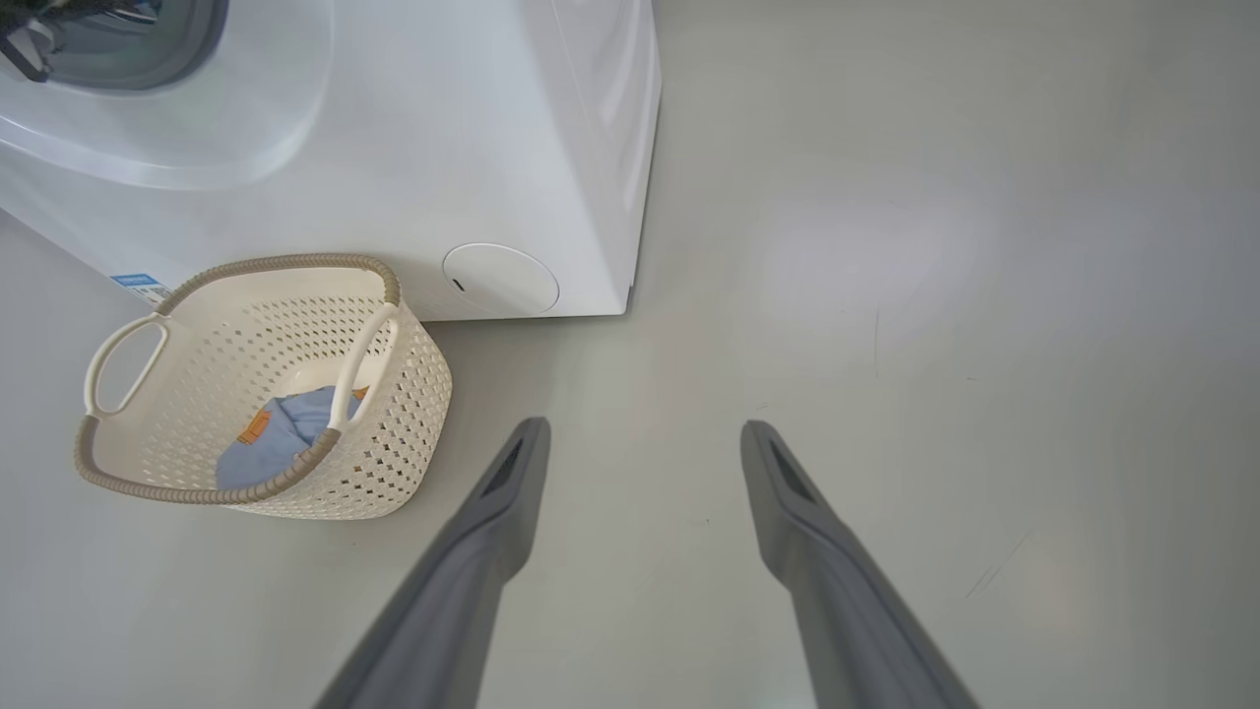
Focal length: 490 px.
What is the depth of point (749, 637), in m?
0.342
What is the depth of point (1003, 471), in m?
0.364
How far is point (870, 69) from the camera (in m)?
0.643
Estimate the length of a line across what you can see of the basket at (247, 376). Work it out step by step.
Real size ≈ 31.6 cm
Edge pixels: (95, 356), (448, 403)
Size in pixels = √((448 - 95)² + (403 - 356)²) = 356 px
